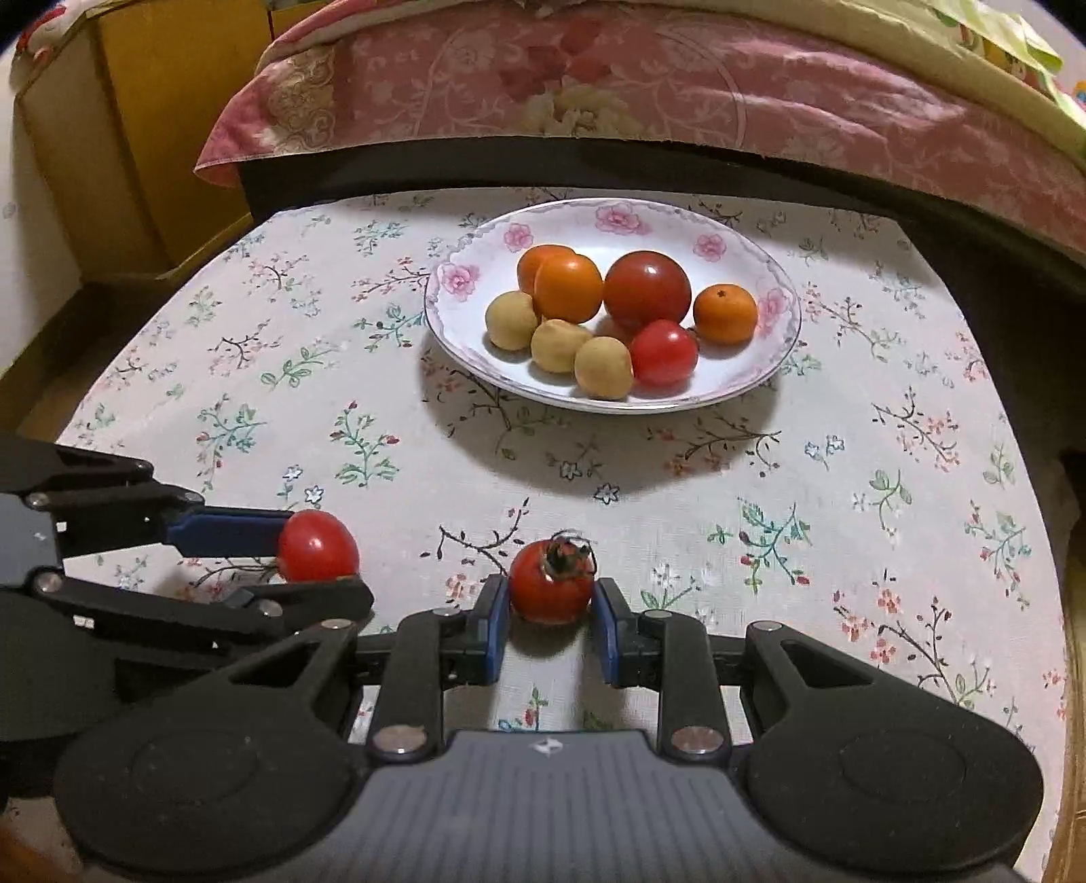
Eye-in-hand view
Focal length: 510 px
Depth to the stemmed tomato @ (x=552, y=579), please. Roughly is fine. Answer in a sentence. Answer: Relative to the camera, the stemmed tomato @ (x=552, y=579) sits at a depth of 14 cm.
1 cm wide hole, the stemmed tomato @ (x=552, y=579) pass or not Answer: No
